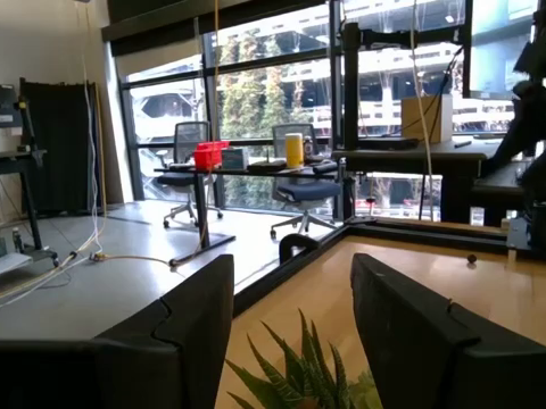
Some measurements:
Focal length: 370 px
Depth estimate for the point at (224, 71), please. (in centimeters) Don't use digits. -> three hundred sixty-four centimetres
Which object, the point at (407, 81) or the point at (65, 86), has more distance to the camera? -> the point at (65, 86)
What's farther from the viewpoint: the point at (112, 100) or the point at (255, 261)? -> the point at (112, 100)
